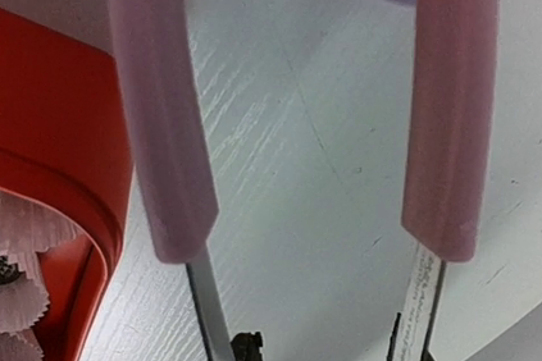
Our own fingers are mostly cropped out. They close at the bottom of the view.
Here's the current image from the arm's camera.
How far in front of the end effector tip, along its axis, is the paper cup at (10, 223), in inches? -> The approach-axis offset between the TCP and the paper cup at (10, 223) is 1.2 in.
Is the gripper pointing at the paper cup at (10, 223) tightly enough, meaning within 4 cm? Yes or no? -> no
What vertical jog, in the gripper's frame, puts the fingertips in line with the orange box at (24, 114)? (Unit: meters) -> The up/down offset of the orange box at (24, 114) from the tool axis, in the gripper's frame, is 0.056 m up.
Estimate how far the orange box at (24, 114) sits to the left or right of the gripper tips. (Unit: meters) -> Compared with the fingertips, the orange box at (24, 114) sits off to the side by 0.062 m to the left.
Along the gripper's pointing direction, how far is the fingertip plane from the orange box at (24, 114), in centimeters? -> The gripper's remaining advance to be level with the orange box at (24, 114) is 1.1 cm.
